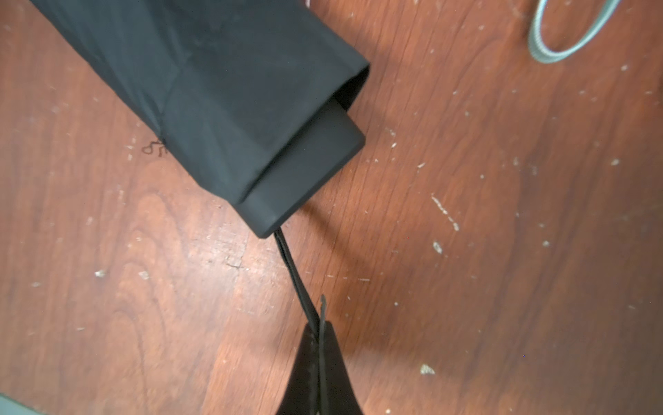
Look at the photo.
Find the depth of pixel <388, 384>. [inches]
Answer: 4 in.
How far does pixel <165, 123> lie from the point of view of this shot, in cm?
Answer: 8 cm.
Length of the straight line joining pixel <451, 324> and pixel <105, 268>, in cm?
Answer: 18 cm.
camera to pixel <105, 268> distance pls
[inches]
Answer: 5 in.
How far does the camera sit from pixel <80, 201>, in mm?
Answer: 121 mm.
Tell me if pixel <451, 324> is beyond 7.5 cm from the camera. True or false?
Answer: True.
